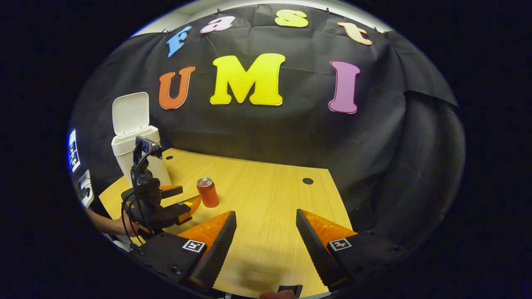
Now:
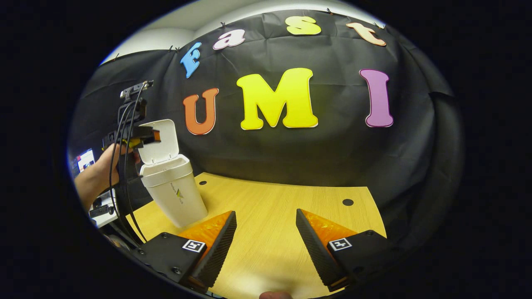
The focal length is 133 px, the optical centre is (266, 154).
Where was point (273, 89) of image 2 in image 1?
[245, 70]
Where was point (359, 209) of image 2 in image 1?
[318, 189]
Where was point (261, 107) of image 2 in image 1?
[231, 84]
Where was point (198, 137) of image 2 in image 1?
[169, 111]
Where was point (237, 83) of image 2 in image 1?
[214, 62]
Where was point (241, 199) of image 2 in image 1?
[205, 173]
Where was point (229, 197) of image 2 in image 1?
[193, 171]
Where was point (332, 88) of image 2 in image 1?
[301, 73]
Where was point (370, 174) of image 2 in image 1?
[331, 157]
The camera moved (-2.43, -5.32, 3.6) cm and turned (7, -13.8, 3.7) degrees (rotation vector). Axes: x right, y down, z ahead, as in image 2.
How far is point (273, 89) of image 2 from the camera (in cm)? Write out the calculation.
In image 1: (245, 70)
Lens distortion: too large to triangulate
Depth by eye ≈ 50.2 cm
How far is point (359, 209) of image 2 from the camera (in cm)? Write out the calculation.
In image 1: (318, 189)
Lens distortion: too large to triangulate
Depth by eye ≈ 42.3 cm
